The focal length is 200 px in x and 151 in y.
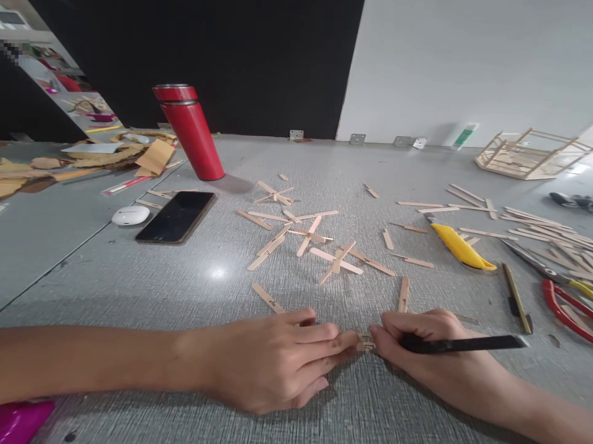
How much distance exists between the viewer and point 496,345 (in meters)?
0.14

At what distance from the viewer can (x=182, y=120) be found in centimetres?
36.5

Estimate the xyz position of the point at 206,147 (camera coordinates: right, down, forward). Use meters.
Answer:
(-0.188, -0.208, 0.421)

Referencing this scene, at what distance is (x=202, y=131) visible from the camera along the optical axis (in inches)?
15.55

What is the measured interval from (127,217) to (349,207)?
0.41 metres

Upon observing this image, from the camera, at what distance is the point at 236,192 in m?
0.45

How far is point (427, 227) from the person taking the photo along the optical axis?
1.213ft

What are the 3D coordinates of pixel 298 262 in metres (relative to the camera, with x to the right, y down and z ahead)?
(0.004, 0.082, 0.303)

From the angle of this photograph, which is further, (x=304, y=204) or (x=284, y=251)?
(x=304, y=204)

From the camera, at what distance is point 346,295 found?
26.4 centimetres

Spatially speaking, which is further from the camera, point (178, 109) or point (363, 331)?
point (178, 109)

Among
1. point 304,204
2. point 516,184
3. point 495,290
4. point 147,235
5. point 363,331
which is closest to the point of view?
point 363,331

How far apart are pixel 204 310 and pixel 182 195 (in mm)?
290

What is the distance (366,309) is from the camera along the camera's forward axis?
0.25 metres

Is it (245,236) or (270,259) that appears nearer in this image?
(270,259)

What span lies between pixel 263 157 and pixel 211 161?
0.611ft

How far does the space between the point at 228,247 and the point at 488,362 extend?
0.32 m

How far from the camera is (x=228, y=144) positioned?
2.195 ft

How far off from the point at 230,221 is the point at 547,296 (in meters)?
0.49

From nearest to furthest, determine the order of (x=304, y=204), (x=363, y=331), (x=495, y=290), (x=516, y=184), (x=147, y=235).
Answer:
(x=363, y=331) < (x=495, y=290) < (x=147, y=235) < (x=304, y=204) < (x=516, y=184)

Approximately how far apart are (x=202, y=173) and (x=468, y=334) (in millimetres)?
548

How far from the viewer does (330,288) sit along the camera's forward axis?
27.2 centimetres

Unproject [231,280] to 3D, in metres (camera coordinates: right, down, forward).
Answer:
(-0.089, 0.108, 0.279)
